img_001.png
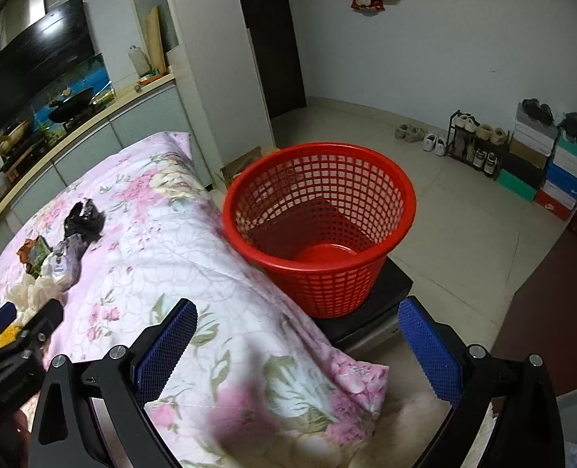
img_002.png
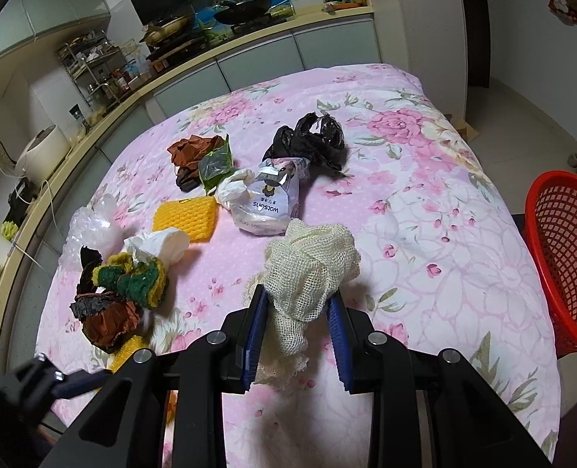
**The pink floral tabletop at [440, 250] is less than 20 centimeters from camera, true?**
yes

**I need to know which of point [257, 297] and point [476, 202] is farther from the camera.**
point [476, 202]

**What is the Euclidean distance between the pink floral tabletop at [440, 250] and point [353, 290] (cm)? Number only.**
6.4

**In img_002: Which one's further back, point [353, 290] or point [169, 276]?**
point [169, 276]

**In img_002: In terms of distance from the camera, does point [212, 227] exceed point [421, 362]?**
yes

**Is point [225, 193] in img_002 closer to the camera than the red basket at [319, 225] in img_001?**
yes

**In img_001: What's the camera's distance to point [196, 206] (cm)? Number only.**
26.0

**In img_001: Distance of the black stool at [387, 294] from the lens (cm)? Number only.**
35.5

